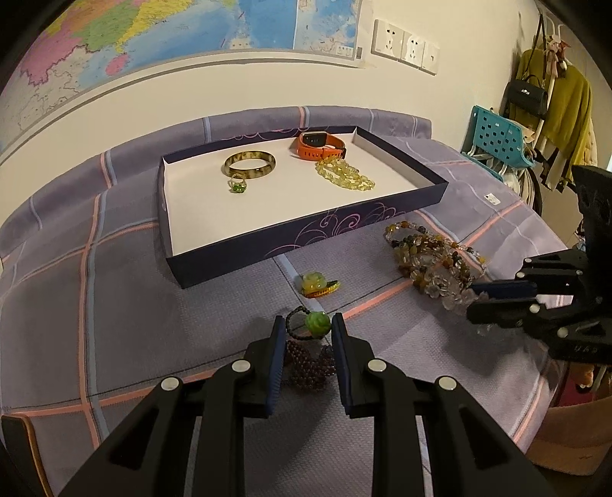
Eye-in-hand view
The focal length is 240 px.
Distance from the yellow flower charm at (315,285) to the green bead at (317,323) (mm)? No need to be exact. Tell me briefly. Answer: Around 33 millimeters, point to point.
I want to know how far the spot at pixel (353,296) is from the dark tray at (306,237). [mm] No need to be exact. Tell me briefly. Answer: About 57 millimeters apart.
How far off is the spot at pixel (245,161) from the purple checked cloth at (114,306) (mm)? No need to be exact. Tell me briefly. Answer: Around 225 millimeters, point to point.
